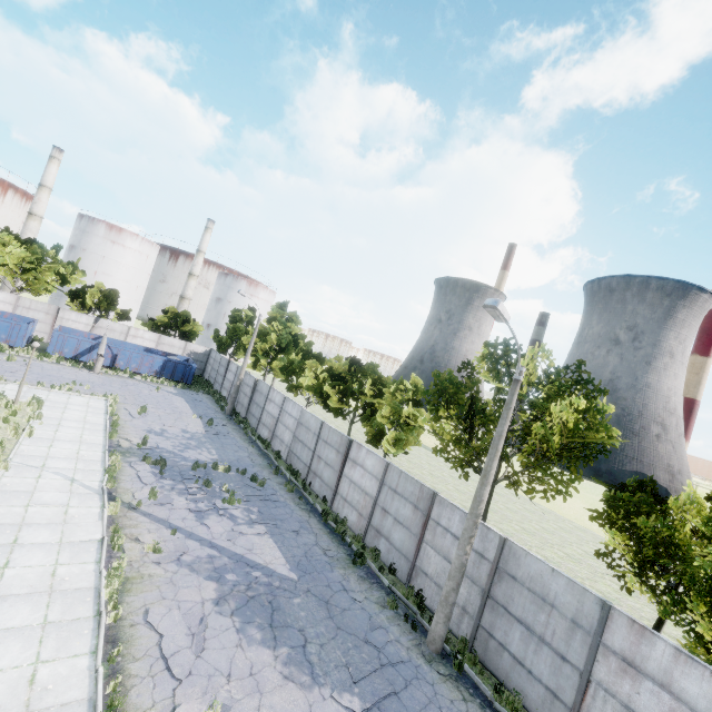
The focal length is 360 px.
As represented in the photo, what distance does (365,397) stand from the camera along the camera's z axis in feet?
87.5

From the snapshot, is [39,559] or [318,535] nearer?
[39,559]

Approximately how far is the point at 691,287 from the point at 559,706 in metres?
92.2

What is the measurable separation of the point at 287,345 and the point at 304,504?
20707 millimetres

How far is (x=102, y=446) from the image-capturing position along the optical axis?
668 inches

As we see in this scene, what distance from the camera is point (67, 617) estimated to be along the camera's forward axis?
317 inches

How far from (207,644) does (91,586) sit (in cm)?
339

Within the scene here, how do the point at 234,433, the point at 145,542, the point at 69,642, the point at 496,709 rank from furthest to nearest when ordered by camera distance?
the point at 234,433
the point at 145,542
the point at 496,709
the point at 69,642

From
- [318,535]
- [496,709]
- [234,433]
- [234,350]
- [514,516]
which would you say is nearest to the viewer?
[496,709]

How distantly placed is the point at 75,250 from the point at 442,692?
75509 mm

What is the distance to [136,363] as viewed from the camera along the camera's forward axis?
1326 inches

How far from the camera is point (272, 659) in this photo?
8695 millimetres

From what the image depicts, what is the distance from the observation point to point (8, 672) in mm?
6656

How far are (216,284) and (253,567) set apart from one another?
73.2m

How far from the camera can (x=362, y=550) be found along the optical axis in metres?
15.2

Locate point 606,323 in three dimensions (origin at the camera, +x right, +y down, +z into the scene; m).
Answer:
(55.93, -7.32, 79.38)

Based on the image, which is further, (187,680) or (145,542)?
(145,542)

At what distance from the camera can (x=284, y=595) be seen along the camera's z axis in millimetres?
10992

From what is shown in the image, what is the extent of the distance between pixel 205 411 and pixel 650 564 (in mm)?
28143

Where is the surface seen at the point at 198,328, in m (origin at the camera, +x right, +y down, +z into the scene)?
(-20.15, -3.49, 45.56)

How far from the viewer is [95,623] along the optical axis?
8.14 m

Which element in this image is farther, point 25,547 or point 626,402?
point 626,402

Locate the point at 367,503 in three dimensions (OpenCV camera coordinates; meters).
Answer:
(0.53, 6.75, 16.30)
